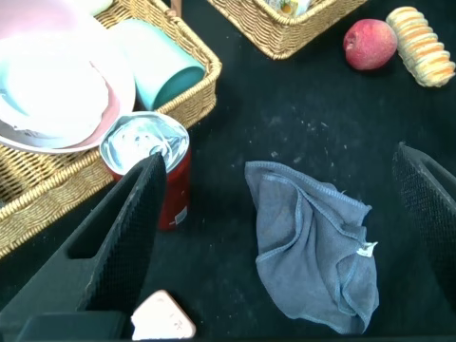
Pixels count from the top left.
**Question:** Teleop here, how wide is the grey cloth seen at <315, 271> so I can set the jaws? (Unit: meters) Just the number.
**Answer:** 0.111

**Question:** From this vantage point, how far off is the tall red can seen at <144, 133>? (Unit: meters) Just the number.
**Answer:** 0.209

